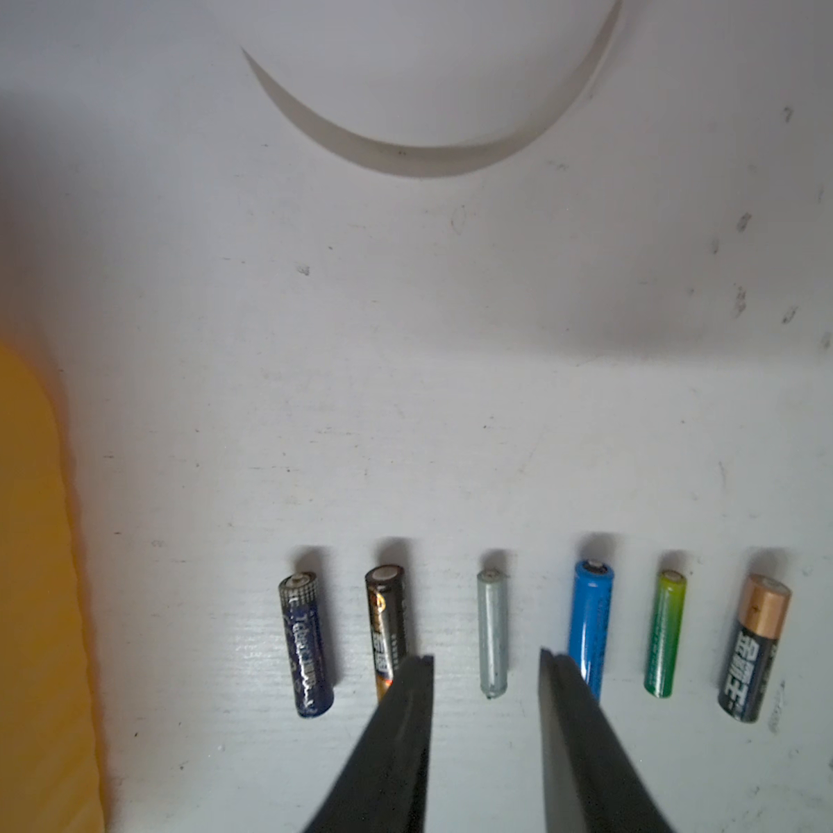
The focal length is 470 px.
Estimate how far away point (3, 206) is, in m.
0.158
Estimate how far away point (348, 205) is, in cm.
15.8
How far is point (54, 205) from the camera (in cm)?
15.8
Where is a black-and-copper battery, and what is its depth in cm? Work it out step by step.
Pixel: (765, 600)
Edges: (734, 717), (771, 578)
Span in pixels = √((771 − 734)² + (717 − 578)²) = 144 px
Real span ≈ 5.0 cm
Depth = focal length × real span / span in pixels = 470 × 5.0 / 144 = 16.3 cm
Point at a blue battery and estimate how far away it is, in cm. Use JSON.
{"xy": [593, 577], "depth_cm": 16.4}
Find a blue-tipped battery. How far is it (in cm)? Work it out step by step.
Pixel: (297, 591)
Edges: (296, 573), (315, 716)
Span in pixels = √((315 − 296)² + (716 − 573)²) = 144 px
Real span ≈ 5.0 cm
Depth = focal length × real span / span in pixels = 470 × 5.0 / 144 = 16.3 cm
